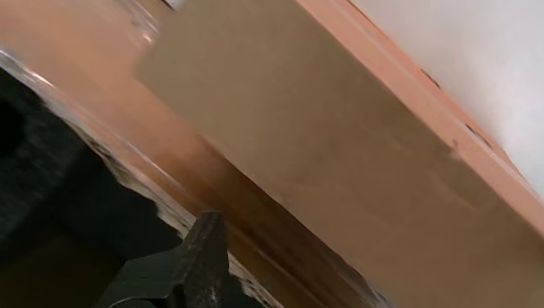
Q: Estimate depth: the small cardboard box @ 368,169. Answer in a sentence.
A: From where the picture was taken, the small cardboard box @ 368,169 is about 156 mm away.
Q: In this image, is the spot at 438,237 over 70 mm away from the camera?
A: yes
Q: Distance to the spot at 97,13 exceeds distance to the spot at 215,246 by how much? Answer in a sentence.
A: With the spot at 215,246 set to zero depth, the spot at 97,13 sits at 141 mm.
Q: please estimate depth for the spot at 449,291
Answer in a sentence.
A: The z-distance from the camera to the spot at 449,291 is 159 mm.
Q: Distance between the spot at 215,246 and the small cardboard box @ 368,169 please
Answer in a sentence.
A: Going straight from the spot at 215,246 to the small cardboard box @ 368,169 covers 51 mm.
